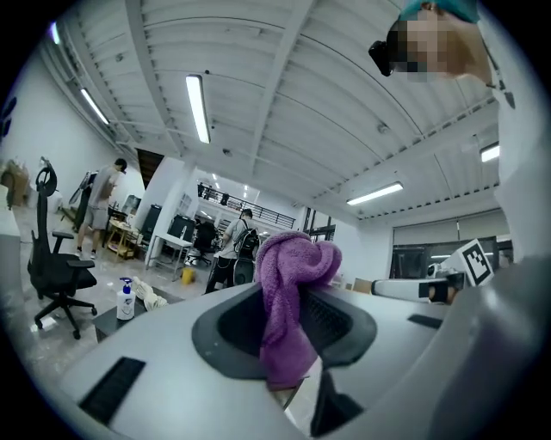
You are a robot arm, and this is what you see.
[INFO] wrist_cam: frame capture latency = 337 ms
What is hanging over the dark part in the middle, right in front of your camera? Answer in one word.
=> Cloth
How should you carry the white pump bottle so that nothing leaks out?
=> Upright, without pressing the pump
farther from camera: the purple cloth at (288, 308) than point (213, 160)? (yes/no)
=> No
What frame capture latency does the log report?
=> The log reports a frame capture latency of 337 ms.
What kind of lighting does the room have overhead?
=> Bright strip lights on the ceiling
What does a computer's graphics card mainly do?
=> Renders images for the display
